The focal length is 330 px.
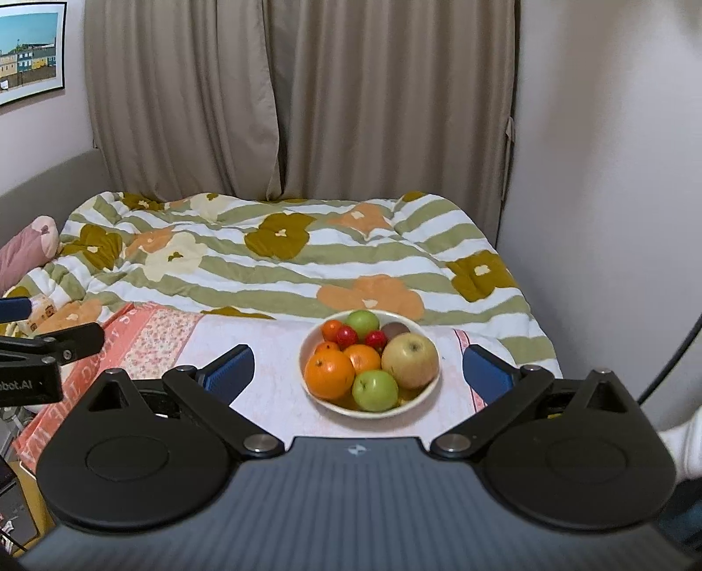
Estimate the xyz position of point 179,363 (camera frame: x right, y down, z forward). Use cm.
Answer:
(-28.0, 14.4, 45.1)

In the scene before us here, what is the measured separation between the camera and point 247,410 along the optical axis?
39.2 cm

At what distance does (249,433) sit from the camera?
61mm

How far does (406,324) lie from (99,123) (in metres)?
1.90

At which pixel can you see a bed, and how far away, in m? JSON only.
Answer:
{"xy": [285, 264], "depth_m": 1.038}

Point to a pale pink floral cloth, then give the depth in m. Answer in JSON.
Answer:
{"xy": [272, 387], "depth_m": 0.430}

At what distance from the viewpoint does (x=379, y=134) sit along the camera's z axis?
134.7 centimetres

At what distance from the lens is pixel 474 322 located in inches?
30.90

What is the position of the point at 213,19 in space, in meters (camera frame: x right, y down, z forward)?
(-0.624, -1.112, 1.012)

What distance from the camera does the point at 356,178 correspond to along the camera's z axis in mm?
1488

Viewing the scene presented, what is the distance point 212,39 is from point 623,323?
1.81m

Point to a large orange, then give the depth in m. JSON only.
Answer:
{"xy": [329, 374], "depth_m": 0.365}

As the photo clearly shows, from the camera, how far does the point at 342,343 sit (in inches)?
17.74

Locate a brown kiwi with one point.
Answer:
(395, 328)

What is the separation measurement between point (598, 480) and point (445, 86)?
4.919 ft

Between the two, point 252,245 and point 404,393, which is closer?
point 404,393

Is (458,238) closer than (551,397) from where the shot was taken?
No

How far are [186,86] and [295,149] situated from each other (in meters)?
0.64

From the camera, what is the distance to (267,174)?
1322 millimetres

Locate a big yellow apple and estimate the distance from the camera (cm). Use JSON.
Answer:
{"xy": [410, 360], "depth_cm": 38.2}

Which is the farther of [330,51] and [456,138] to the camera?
[456,138]

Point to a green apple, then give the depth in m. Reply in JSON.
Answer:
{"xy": [375, 390], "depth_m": 0.357}

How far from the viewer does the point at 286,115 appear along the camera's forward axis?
126.3 cm
